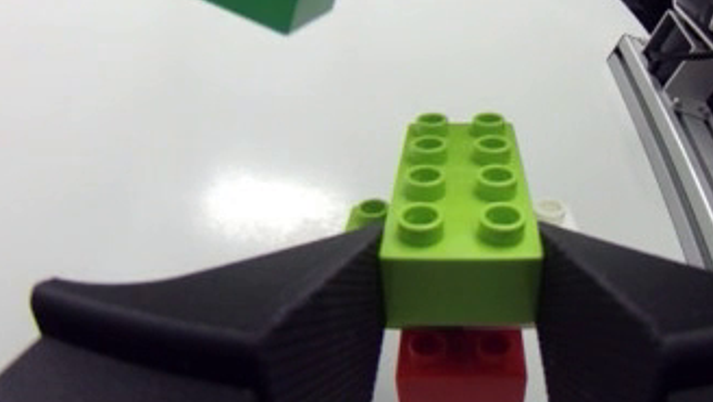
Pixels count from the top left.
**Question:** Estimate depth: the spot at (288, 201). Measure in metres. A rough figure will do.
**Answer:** Approx. 0.29 metres

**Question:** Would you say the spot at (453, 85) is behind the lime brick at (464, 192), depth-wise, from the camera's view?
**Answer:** Yes

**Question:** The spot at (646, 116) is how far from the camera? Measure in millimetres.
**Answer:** Approx. 390 millimetres

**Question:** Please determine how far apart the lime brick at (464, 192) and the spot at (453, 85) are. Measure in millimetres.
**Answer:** Approx. 287 millimetres

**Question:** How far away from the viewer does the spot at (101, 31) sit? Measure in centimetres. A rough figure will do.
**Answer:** Approx. 33 centimetres

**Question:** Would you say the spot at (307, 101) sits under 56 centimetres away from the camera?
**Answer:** Yes

